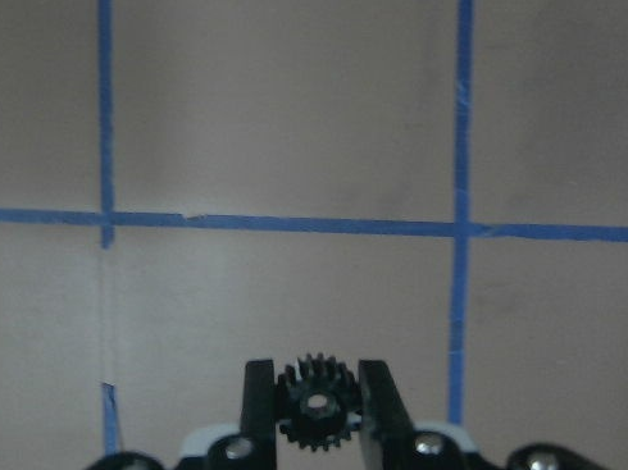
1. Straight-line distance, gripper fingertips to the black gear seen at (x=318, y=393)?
Looks like 15 mm.
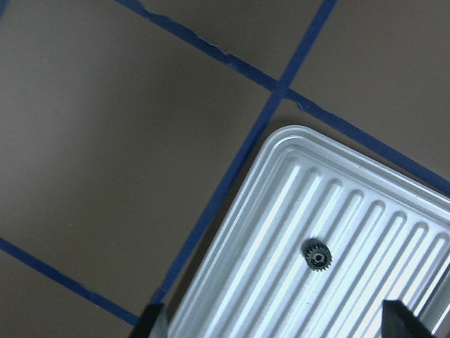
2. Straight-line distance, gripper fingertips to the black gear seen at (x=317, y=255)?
Looks like 141 mm.
